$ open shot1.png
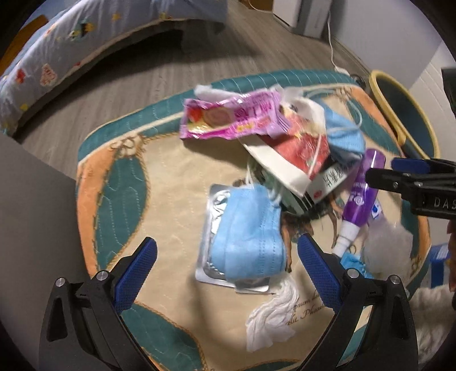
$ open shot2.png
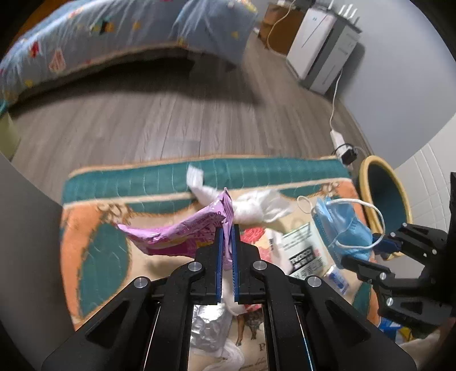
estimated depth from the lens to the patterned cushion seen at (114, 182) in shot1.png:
171 mm
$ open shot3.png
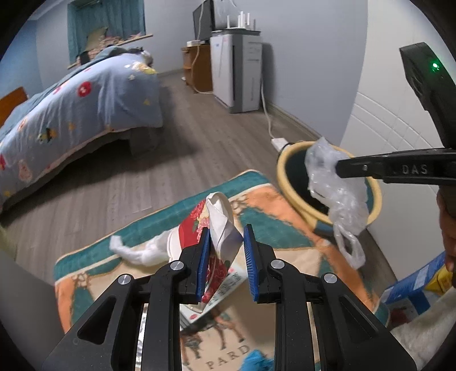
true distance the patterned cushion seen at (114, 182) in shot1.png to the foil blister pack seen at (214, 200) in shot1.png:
119 mm
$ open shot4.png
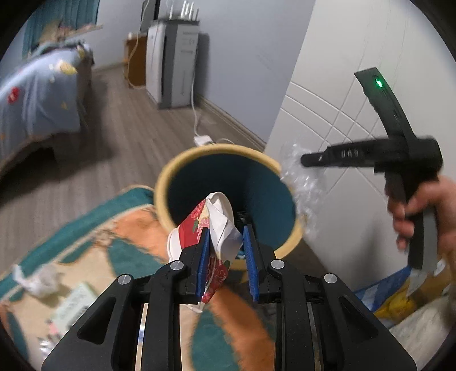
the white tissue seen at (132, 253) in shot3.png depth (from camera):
216 mm
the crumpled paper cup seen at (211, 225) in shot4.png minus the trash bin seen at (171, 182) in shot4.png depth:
-161 mm
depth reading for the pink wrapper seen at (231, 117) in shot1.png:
162 mm
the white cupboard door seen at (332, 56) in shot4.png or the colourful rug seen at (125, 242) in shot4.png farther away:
the white cupboard door
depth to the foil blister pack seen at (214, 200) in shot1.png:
166 mm
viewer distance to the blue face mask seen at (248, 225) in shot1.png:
128 mm
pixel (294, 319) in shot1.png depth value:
130 mm
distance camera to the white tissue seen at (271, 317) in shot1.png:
127 mm
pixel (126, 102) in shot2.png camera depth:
569 mm
